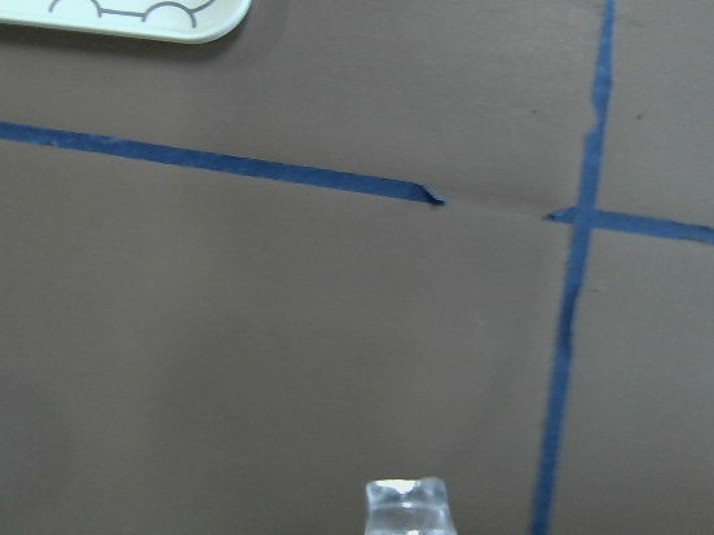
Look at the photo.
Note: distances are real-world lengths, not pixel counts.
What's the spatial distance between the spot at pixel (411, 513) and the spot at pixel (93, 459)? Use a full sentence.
In the real scene, the spot at pixel (411, 513) and the spot at pixel (93, 459) are separated by 9.3 in, point to point.
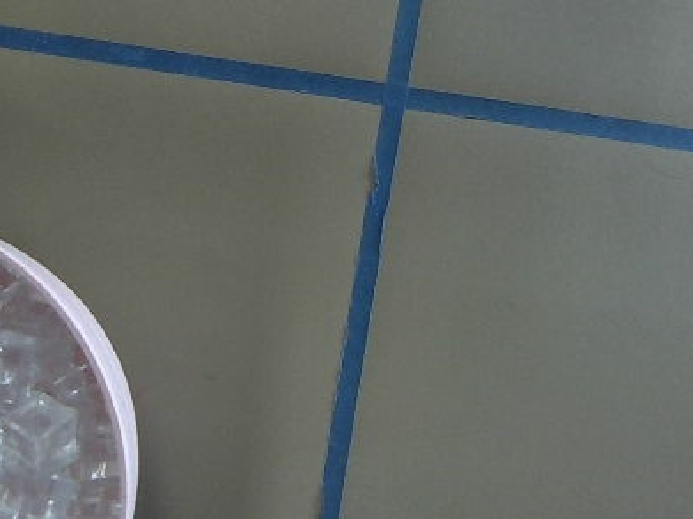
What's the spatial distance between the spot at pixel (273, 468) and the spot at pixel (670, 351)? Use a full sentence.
In the real scene, the spot at pixel (273, 468) and the spot at pixel (670, 351) are separated by 7.3 in, point to point.
